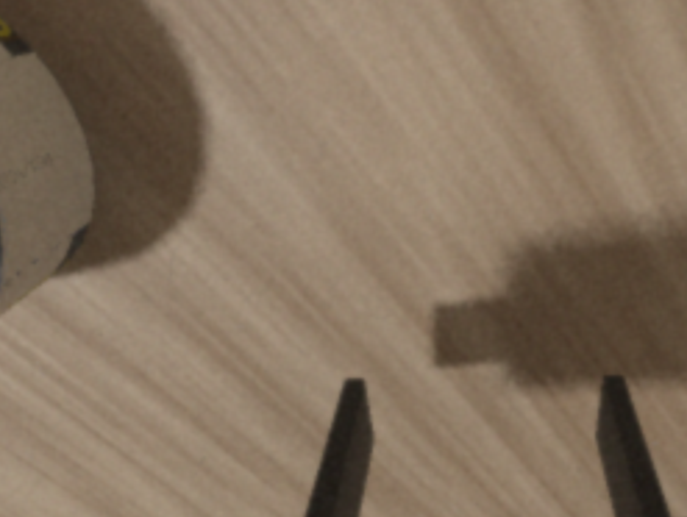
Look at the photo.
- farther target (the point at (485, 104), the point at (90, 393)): point at (90, 393)
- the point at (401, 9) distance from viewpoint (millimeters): 102
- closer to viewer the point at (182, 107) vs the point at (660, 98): point at (660, 98)
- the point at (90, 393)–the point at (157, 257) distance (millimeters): 56
